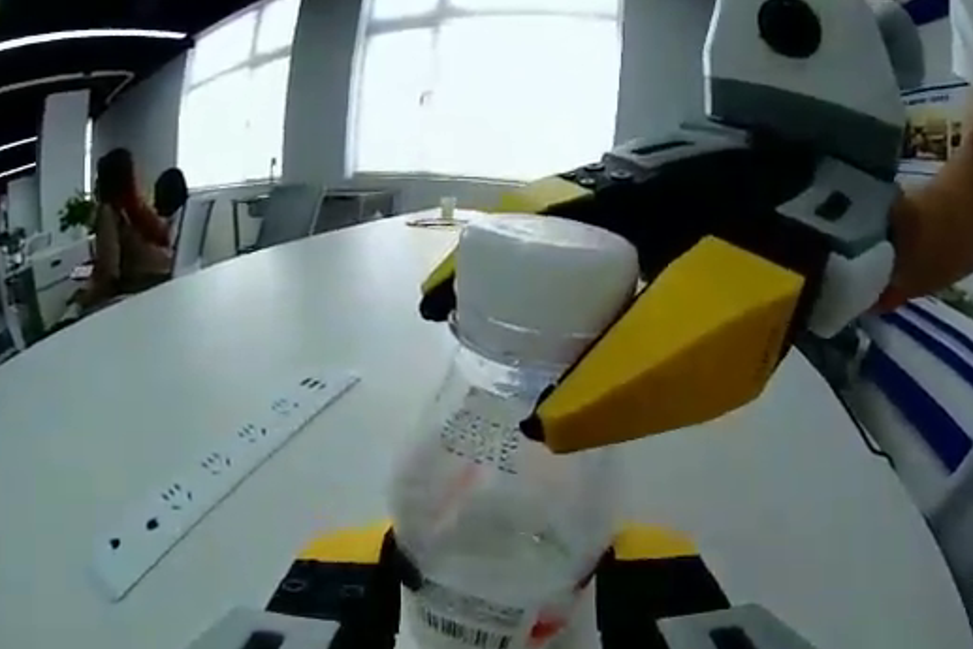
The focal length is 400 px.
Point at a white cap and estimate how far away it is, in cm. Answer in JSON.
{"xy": [544, 283], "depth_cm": 6.3}
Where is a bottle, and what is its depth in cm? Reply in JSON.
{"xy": [501, 522], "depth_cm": 7.4}
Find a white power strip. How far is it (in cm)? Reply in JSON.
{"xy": [179, 503], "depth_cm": 18.7}
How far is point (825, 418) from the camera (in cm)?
35.3
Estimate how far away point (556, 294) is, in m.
0.06
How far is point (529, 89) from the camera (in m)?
2.02
